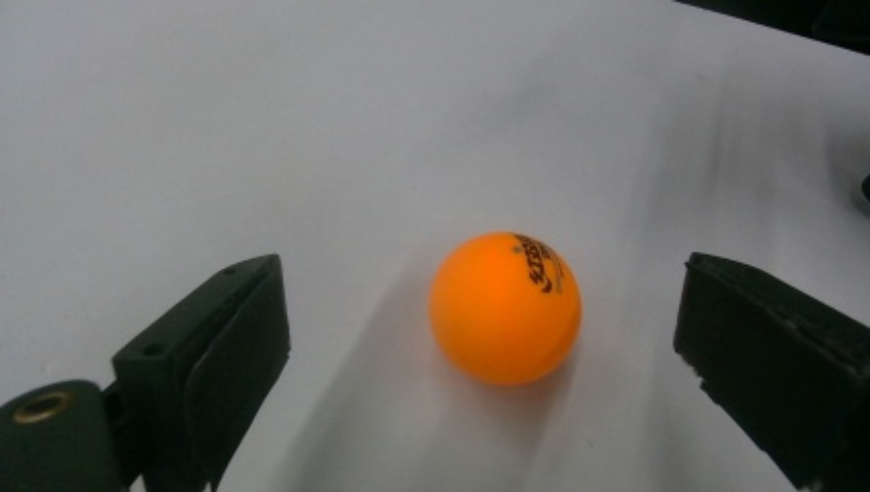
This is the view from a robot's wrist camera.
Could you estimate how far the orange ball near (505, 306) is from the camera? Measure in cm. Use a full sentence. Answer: The distance between the lens and the orange ball near (505, 306) is 10.1 cm.
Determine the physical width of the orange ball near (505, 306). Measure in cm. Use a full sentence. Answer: Edge to edge, the orange ball near (505, 306) spans 3.8 cm.
